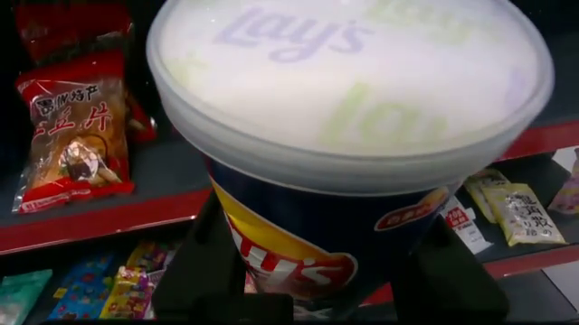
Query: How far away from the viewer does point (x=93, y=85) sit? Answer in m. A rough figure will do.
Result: About 0.49 m.
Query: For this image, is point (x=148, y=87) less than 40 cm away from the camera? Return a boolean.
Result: false
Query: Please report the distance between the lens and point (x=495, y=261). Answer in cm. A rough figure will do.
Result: About 71 cm from the camera.
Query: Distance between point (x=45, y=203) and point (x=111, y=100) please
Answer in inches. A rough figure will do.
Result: Estimated: 7 in.
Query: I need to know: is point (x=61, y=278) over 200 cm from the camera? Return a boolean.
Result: false
